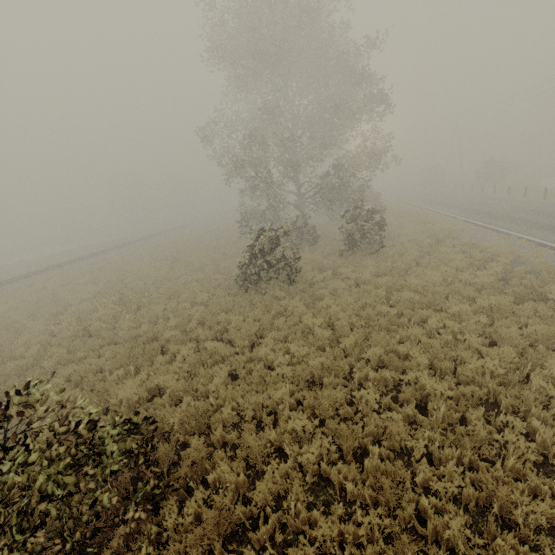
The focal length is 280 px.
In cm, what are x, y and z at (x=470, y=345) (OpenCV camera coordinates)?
(504, 178, 725)

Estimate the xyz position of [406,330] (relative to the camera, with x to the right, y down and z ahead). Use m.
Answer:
(3.70, 1.53, 7.96)

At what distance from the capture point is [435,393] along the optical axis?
5832mm

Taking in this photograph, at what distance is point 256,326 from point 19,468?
7.18 m

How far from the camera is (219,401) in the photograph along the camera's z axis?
6.78 metres

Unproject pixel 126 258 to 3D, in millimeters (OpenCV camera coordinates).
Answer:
(-14715, -1813, 26984)

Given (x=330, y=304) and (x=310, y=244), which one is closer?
(x=330, y=304)

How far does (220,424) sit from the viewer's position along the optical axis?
6.38m

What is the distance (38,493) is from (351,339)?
6.80 m

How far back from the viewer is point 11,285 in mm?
23547

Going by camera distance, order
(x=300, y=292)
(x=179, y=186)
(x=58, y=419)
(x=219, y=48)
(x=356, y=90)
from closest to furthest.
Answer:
(x=58, y=419) < (x=300, y=292) < (x=219, y=48) < (x=356, y=90) < (x=179, y=186)

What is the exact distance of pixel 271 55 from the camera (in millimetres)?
18297

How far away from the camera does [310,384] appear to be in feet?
23.5

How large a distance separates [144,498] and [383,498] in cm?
406

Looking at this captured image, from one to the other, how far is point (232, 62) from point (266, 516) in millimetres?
25710

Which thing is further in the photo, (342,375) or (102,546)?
(342,375)

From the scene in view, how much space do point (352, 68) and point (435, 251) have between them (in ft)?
50.9

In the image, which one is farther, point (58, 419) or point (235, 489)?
point (235, 489)

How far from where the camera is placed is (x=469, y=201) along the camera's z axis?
1083 inches

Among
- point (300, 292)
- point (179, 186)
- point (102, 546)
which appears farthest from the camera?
point (179, 186)

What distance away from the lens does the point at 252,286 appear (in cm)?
1429

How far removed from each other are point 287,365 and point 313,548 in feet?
14.8
